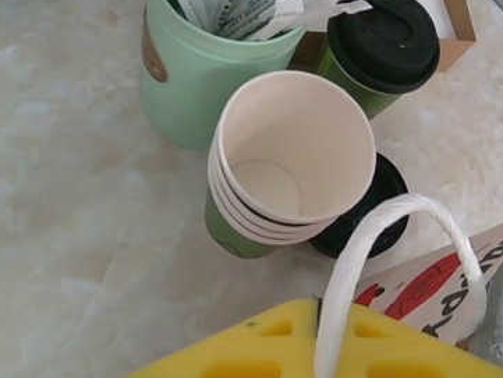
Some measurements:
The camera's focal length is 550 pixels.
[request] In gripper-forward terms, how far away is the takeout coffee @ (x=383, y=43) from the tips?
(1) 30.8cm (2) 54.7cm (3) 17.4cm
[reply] (1) 30.8cm
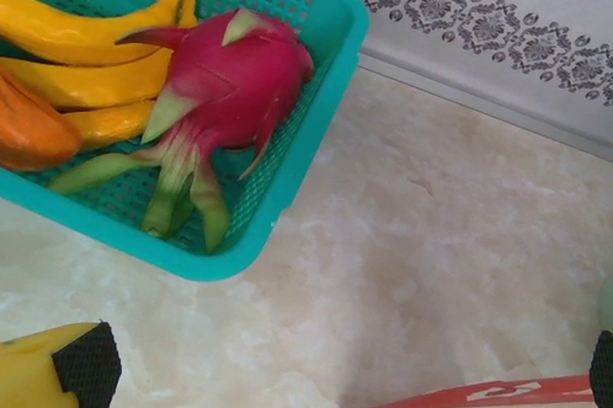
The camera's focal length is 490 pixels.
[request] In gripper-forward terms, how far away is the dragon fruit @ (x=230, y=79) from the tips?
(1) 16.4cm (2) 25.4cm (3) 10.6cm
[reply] (2) 25.4cm
